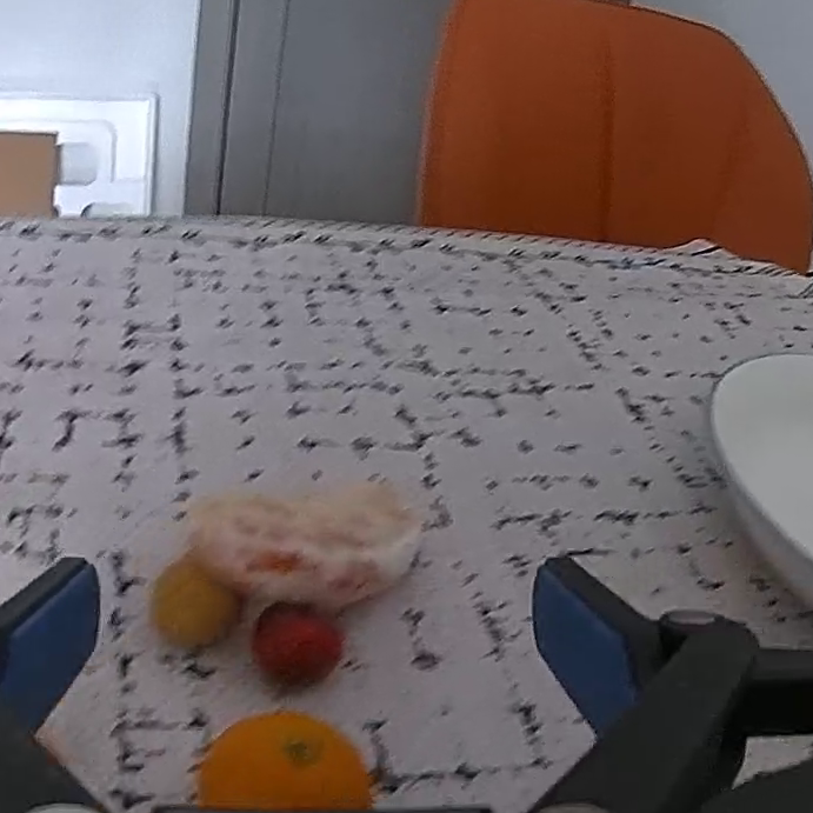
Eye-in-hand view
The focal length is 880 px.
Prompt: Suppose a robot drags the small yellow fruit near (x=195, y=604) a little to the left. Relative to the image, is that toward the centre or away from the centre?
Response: away from the centre

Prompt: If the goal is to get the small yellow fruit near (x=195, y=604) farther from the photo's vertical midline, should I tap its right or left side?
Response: right

